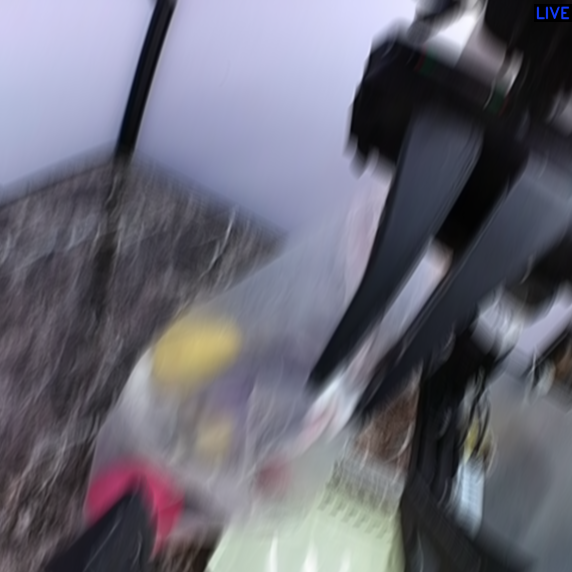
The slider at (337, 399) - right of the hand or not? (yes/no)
yes
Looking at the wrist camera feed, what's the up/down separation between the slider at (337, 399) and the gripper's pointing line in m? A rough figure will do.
up 0.02 meters
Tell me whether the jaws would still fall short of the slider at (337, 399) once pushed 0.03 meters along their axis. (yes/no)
no
